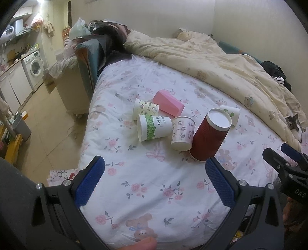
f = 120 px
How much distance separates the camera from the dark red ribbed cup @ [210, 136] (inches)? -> 9.0 in
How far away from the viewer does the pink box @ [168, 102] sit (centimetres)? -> 37.0 cm
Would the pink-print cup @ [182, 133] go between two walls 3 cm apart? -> no
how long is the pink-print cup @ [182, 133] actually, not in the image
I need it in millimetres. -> 90 mm
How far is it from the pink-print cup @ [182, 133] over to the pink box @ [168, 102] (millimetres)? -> 132 mm
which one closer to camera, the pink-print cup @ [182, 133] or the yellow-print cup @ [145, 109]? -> the pink-print cup
